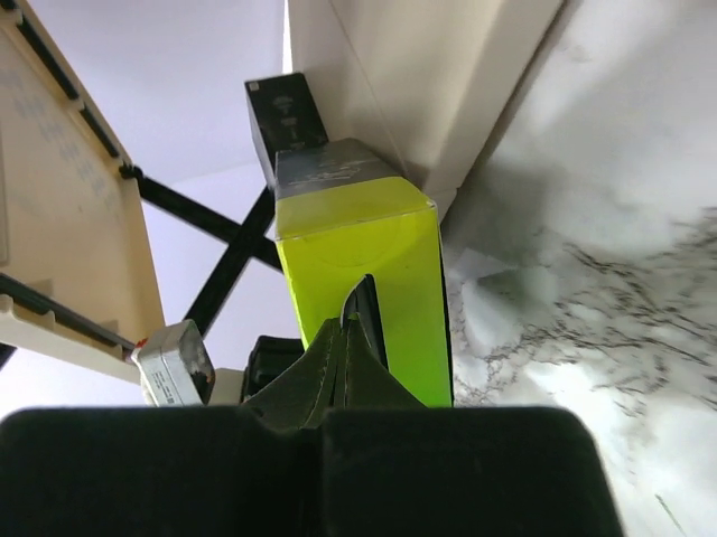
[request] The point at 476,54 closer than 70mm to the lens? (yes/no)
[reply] No.
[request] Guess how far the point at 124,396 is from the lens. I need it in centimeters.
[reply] Approximately 90.6cm.
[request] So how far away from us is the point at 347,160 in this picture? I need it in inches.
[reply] Approximately 9.3in.
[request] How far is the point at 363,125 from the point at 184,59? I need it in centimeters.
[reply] Approximately 41.8cm.
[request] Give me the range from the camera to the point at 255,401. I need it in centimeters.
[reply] Approximately 8.1cm.
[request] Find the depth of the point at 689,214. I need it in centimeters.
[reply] Approximately 11.8cm.
